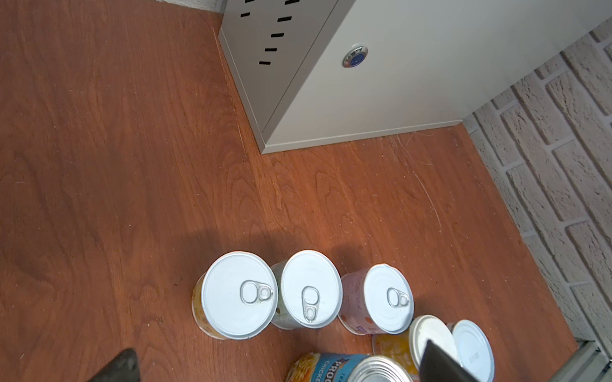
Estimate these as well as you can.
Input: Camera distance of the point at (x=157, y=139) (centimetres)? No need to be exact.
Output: 35 cm
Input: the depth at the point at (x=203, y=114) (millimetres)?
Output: 393 mm
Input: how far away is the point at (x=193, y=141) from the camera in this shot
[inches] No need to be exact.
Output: 15 in
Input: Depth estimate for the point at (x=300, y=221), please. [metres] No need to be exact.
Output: 0.40 m
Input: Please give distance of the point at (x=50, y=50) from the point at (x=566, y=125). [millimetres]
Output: 889 mm
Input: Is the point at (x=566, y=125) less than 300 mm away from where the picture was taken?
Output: Nope
